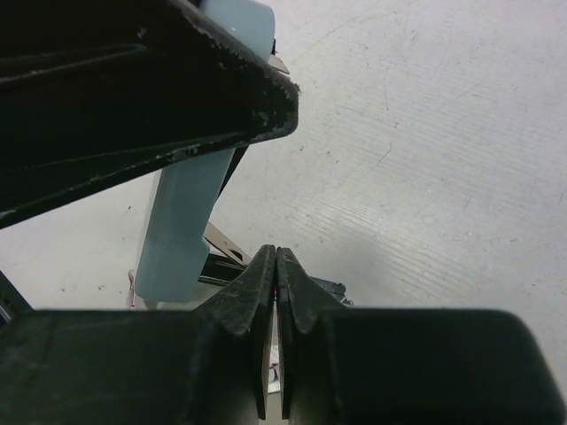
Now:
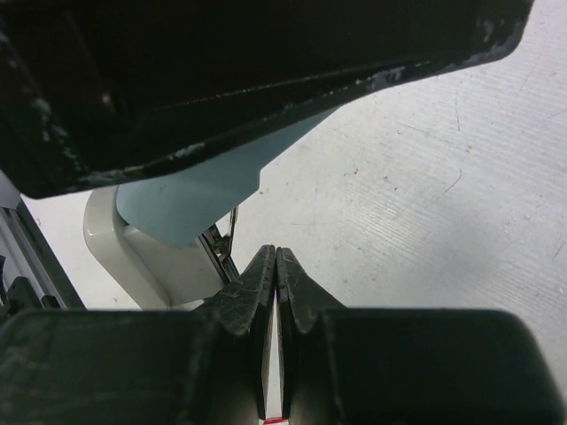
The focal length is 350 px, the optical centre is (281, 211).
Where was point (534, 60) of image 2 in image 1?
[443, 52]
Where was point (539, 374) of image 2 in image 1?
on the gripper
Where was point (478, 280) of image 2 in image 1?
[408, 232]
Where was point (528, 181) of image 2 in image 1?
[443, 150]
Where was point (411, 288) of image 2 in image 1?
[354, 245]
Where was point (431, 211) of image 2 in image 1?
[368, 178]
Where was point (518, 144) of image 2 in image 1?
[434, 120]
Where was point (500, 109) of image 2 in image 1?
[420, 91]
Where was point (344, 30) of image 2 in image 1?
moved
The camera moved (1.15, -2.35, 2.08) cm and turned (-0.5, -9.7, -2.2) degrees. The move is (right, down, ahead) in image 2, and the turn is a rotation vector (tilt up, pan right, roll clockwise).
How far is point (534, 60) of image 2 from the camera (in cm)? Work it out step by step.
Same point in image 1: (443, 52)
Lens distortion: small
With the camera's turn undone = (443, 52) rotated by (0.5, 9.7, 2.2) degrees = (530, 40)
Shift in y = 40 - 60 = -20 px
Pixels from centre = 40 - 211 = -171 px
Depth = (focal length * move down - pixels from centre * move ahead) / shift = (350 * (-2.35) - (-171) * 2.08) / (-20) = (-822.5 - (-355.68)) / (-20) = -466.82 / (-20) = 23.3 cm
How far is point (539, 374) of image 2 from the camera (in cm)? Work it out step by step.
Same point in image 1: it moves with the camera, so can't triangulate
Depth by eye: about 3.0 cm
